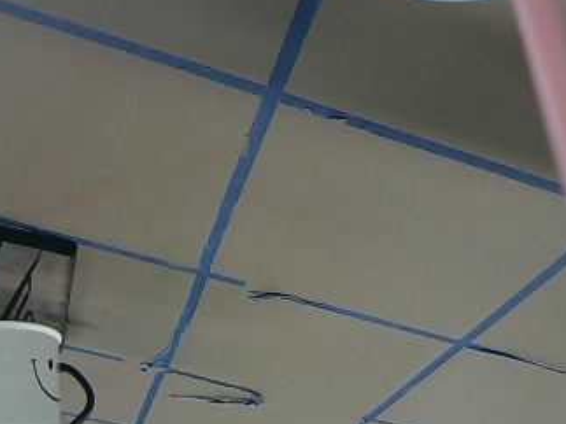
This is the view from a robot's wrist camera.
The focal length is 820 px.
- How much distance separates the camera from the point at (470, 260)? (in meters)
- About 0.589 meters from the camera.
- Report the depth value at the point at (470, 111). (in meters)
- It's roughly 0.457 meters from the lens.
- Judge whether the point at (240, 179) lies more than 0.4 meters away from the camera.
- Yes.
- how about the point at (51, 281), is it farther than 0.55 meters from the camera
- Yes.
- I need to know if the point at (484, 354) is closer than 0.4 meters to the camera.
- No.
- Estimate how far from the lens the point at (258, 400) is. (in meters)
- The point at (258, 400) sits about 0.907 meters away.
